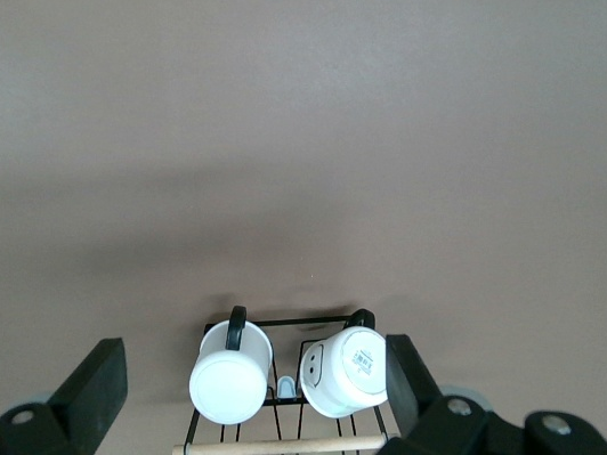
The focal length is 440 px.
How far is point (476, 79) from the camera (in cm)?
58.1
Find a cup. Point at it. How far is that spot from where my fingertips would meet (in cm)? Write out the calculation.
Where the fingertips would meet: at (256, 343), depth: about 16.4 cm
Cup: at (228, 381), depth: about 48.4 cm
Forward = object depth - fingertip depth = 48.4 - 16.4 = 32.0 cm
Right of the fingertips: about -5.2 cm
Down from the fingertips: about 15.9 cm
Distance = sqrt(forward^2 + right^2 + down^2) = sqrt(32.0^2 + (-5.2)^2 + 15.9^2) = 36.1 cm
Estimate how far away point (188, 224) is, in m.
0.61
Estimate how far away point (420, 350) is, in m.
0.65
